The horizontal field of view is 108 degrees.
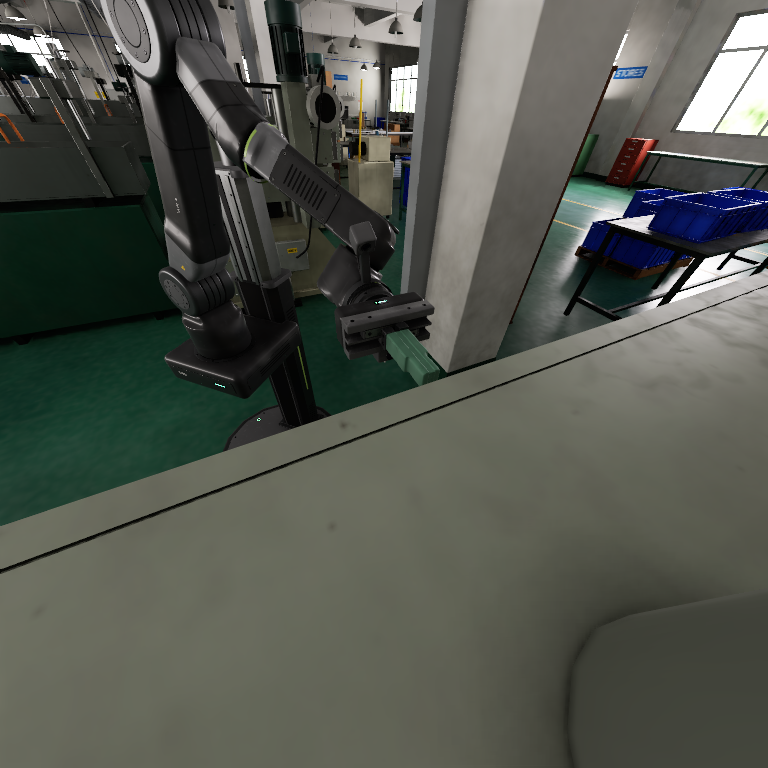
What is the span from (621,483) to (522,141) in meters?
1.397

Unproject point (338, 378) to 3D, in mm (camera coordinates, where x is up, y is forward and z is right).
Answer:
(39, 1984, -323)

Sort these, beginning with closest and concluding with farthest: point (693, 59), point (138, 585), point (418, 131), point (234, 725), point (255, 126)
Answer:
point (234, 725), point (138, 585), point (255, 126), point (418, 131), point (693, 59)

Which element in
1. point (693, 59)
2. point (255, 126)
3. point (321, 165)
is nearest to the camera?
point (255, 126)

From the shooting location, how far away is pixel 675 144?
6.904 metres

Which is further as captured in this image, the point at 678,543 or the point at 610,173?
the point at 610,173

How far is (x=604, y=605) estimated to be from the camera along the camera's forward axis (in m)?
0.104

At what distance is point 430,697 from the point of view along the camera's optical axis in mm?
87

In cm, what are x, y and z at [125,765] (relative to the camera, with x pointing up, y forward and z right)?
(-10.4, 7.6, -7.0)

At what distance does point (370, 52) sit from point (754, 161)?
18.540 m

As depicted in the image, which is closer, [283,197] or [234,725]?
[234,725]

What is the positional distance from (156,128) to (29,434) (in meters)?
2.142

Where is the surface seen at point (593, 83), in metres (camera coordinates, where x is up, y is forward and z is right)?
(1.112, 1.034, 0.775)

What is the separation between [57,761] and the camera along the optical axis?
0.076 m

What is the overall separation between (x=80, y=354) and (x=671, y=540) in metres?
3.097

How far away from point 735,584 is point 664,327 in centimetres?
21.4

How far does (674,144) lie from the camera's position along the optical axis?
22.700 ft

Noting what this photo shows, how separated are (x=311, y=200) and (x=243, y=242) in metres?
0.501

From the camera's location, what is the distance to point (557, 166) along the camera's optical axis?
1197 mm

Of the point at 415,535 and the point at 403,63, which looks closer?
the point at 415,535

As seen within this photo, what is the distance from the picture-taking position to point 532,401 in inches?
6.96

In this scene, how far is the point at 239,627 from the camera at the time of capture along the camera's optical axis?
97mm

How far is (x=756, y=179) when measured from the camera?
600.7 centimetres
